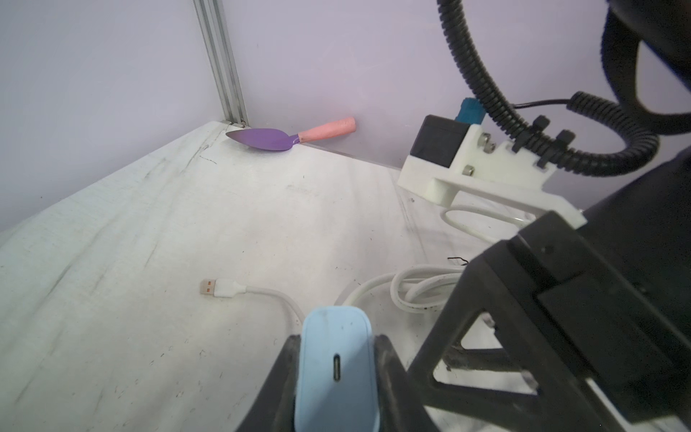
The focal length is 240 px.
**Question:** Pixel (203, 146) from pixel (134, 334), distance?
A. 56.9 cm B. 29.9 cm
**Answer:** B

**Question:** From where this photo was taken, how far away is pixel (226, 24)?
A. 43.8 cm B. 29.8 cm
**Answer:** A

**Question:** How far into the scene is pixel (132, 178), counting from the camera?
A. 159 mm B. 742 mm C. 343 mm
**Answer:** C

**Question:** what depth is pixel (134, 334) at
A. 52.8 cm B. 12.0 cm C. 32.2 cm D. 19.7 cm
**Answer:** D

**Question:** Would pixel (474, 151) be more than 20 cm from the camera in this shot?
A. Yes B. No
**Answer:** B

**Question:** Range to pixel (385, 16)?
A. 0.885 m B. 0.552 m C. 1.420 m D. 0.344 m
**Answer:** D

